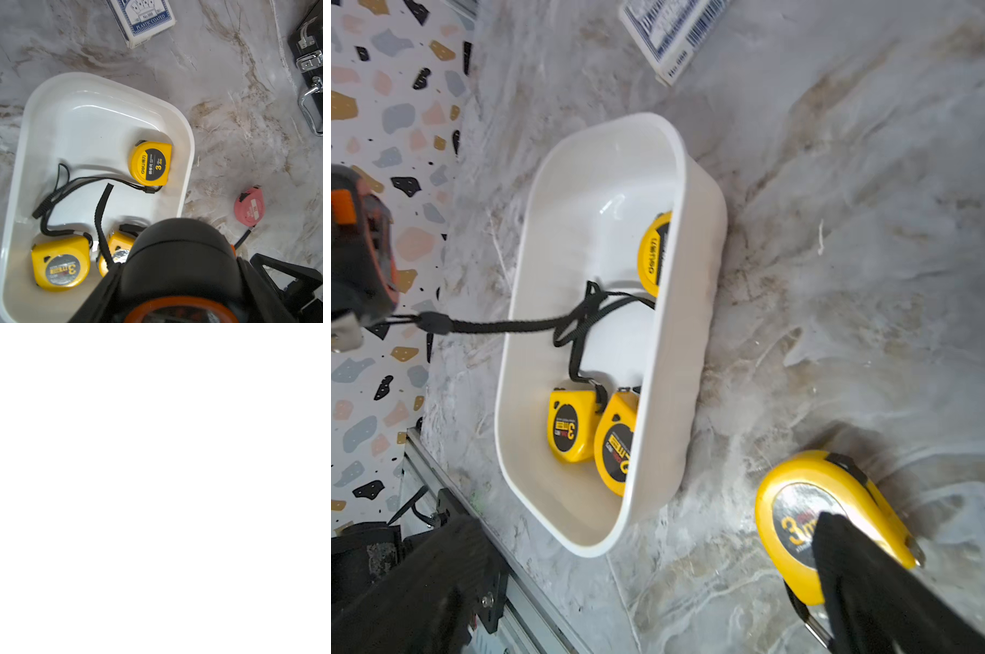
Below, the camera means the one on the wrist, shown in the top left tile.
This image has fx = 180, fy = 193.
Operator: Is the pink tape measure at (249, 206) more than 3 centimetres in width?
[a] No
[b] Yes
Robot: [b]
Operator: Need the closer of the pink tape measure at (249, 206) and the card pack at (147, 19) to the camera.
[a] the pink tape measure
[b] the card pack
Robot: [b]
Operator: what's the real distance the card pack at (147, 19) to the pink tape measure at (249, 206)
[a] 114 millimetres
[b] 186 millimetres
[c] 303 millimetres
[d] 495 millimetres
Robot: [c]
